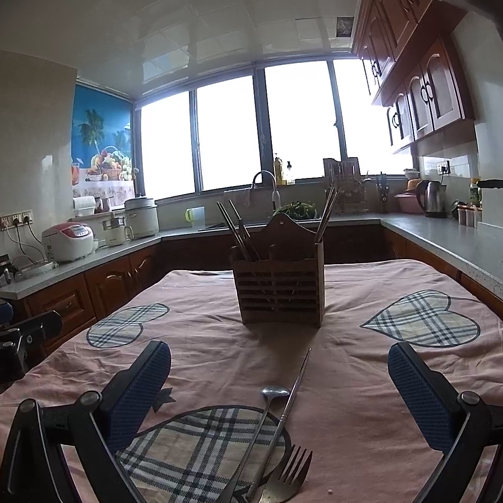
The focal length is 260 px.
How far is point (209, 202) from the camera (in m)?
2.14
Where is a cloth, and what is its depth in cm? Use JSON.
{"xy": [372, 461], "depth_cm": 16.5}
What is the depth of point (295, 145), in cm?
208.8
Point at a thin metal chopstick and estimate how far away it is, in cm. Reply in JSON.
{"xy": [296, 386], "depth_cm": 27.8}
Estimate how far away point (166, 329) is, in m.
0.44
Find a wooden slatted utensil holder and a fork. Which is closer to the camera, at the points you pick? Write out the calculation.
Wooden slatted utensil holder: pixel (282, 286), depth: about 42.2 cm
Fork: pixel (284, 481), depth: about 15.8 cm
Comparison: 15.8 < 42.2
Closer: fork
